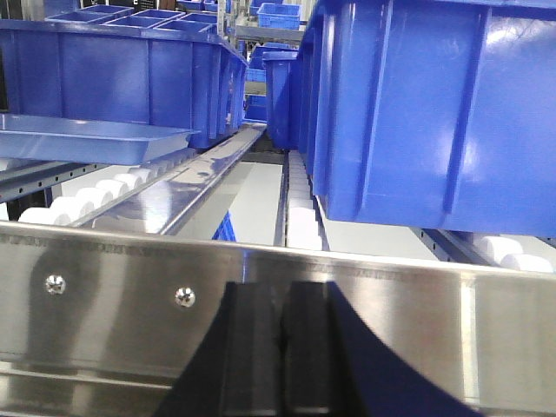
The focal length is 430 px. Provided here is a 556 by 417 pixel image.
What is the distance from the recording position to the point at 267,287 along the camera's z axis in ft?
0.344

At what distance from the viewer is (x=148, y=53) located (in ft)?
2.096

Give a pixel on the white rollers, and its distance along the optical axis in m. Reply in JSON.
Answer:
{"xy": [95, 195], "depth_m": 0.336}

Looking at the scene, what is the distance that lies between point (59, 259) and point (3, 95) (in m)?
0.591

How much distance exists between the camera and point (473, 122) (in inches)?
11.75

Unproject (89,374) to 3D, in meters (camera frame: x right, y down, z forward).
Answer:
(-0.088, 0.085, 0.203)

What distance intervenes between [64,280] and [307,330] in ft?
0.494

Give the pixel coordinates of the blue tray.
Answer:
(88, 136)

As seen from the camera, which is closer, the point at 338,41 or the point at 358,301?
the point at 358,301

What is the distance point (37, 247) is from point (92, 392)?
0.074 metres

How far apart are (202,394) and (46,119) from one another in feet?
2.215

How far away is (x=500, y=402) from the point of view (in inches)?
7.94

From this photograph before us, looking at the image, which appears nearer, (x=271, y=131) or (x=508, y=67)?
(x=508, y=67)

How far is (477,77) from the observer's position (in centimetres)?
28.7

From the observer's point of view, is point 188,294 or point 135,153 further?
point 135,153

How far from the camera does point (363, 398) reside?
66 millimetres

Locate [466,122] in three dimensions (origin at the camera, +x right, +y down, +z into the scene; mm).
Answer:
(130, -49, 295)

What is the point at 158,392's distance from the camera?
20.7 centimetres

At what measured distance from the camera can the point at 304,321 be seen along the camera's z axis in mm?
93
